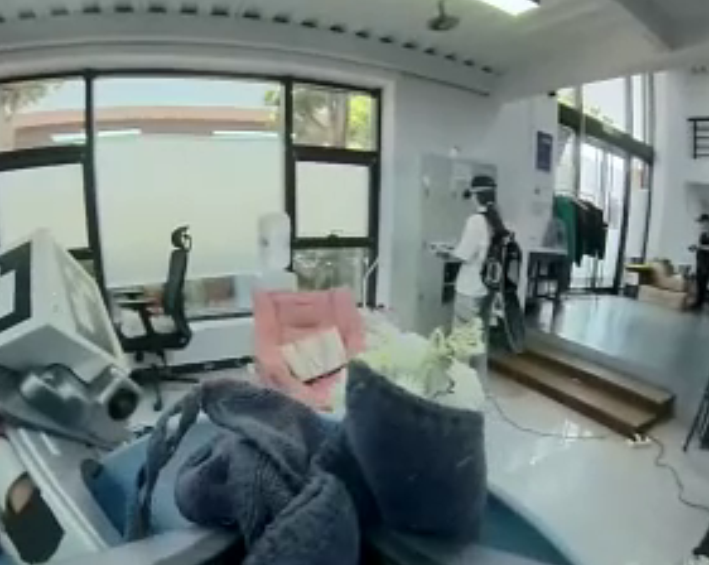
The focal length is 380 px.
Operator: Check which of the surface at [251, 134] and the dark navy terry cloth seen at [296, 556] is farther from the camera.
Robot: the surface at [251, 134]
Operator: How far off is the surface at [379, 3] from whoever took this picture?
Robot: 267 centimeters
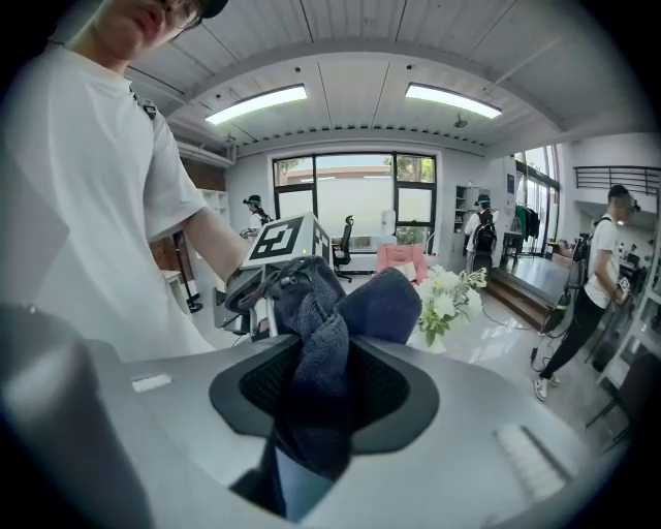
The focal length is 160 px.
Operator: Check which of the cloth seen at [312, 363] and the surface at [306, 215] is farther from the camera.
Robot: the surface at [306, 215]
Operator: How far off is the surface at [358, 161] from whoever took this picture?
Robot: 290 centimeters
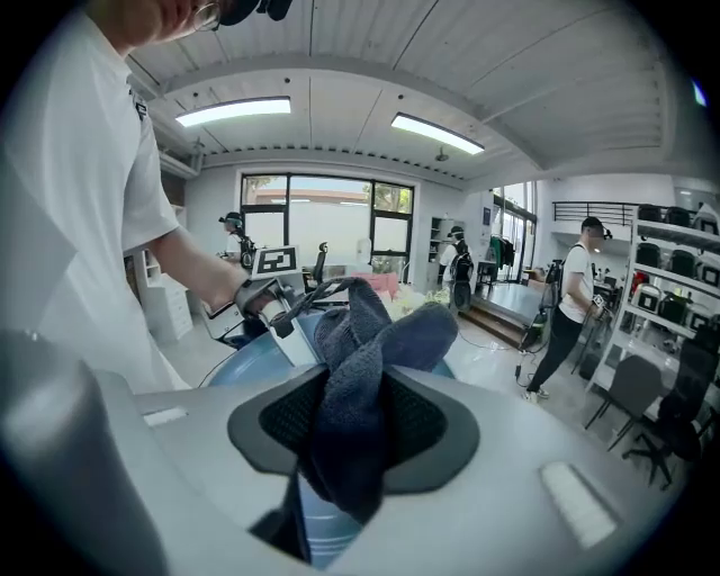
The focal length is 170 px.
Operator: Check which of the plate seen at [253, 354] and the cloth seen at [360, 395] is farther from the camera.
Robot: the plate
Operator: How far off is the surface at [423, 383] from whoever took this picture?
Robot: 7 centimeters
